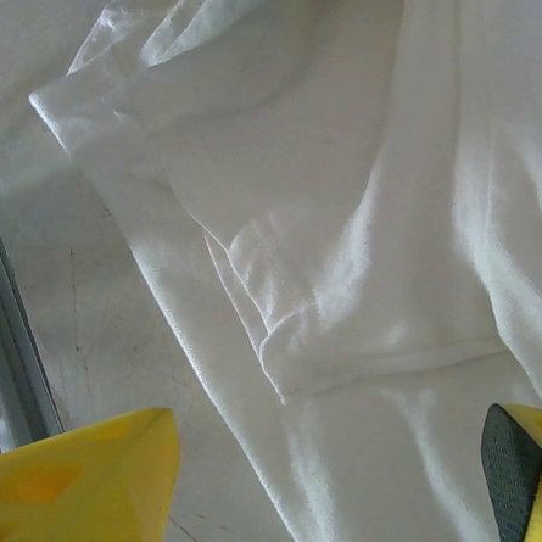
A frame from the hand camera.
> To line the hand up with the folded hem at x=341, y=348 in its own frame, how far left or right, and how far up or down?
Right by 5 millimeters; down by 34 millimeters.
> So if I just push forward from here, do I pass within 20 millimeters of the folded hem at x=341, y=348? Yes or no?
No.
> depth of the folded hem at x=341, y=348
Roughly 171 millimeters.
